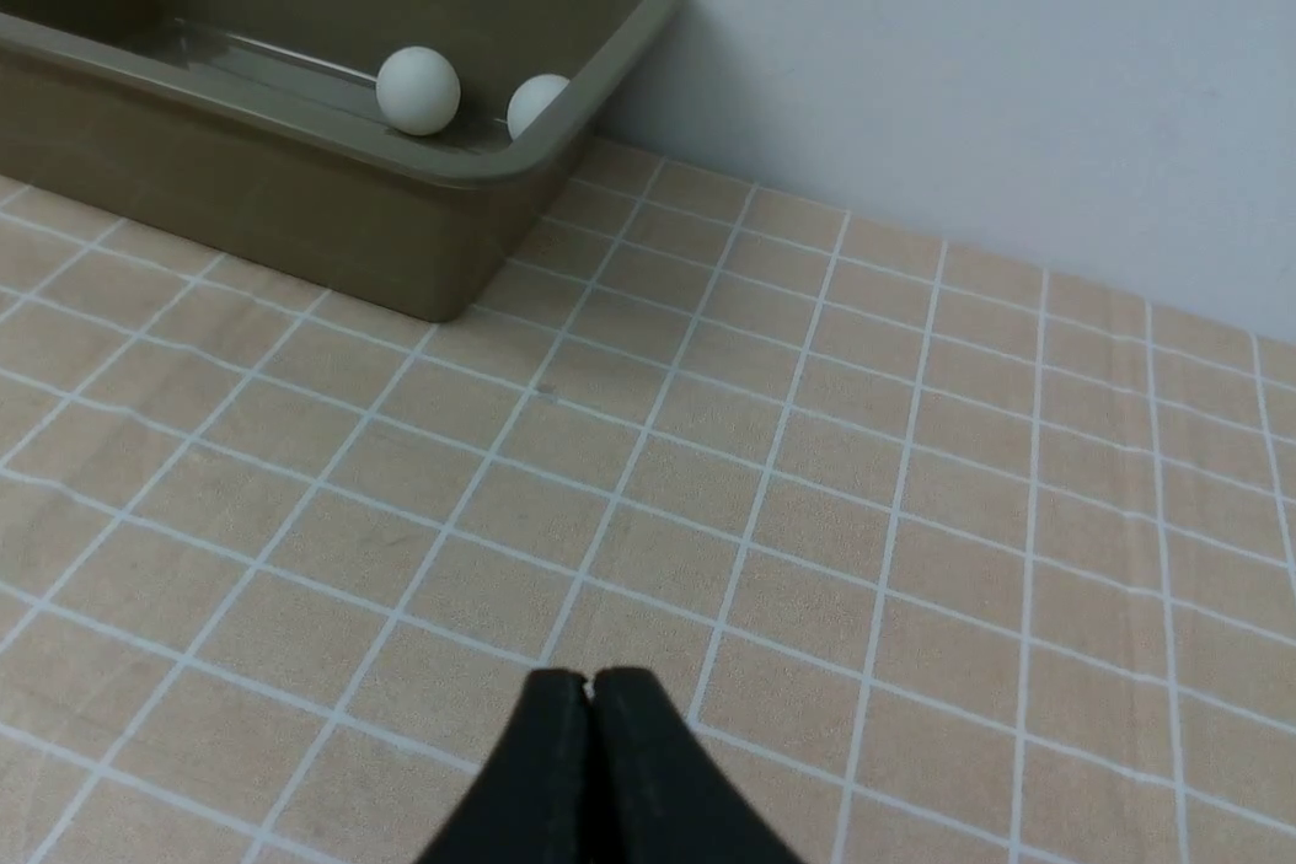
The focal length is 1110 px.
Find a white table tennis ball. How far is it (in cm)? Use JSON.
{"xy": [416, 78], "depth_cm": 52.5}
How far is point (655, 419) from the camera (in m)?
0.43
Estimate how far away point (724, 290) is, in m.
0.49
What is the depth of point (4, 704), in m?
0.31
